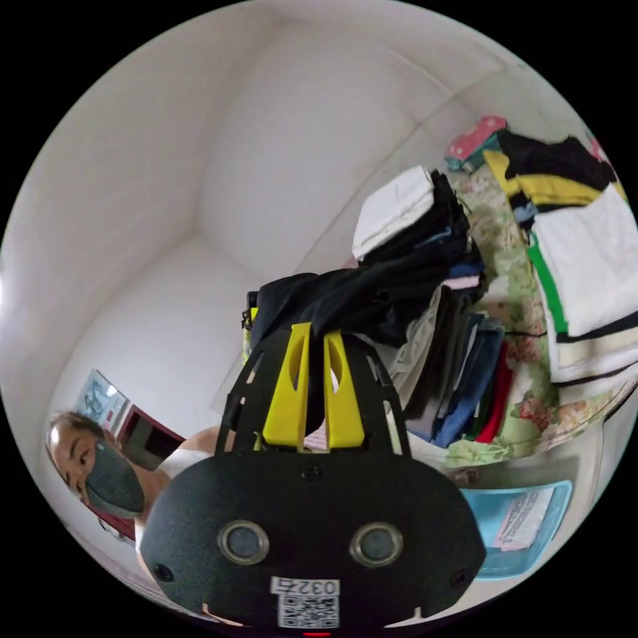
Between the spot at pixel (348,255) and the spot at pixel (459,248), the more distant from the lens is the spot at pixel (348,255).
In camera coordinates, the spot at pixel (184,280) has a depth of 1.86 m.
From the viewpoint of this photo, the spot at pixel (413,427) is 0.22 m away.
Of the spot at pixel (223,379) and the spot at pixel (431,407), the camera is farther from the spot at pixel (223,379).
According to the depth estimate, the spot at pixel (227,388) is 1.73 m from the camera.
